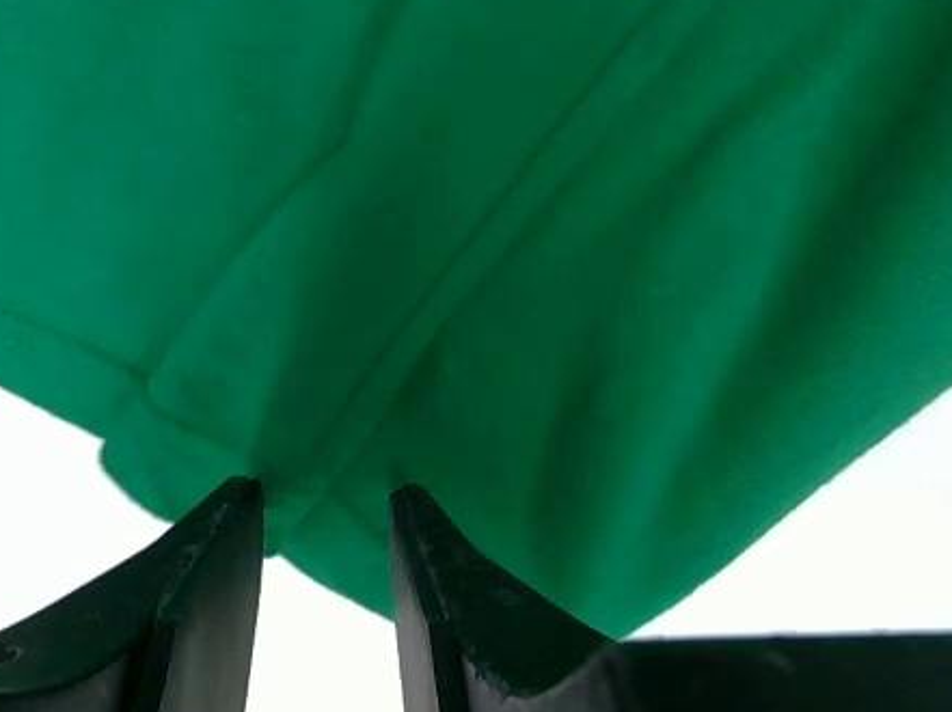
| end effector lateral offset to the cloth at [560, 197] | 3.6cm right |
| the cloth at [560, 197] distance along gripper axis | 2.0cm |
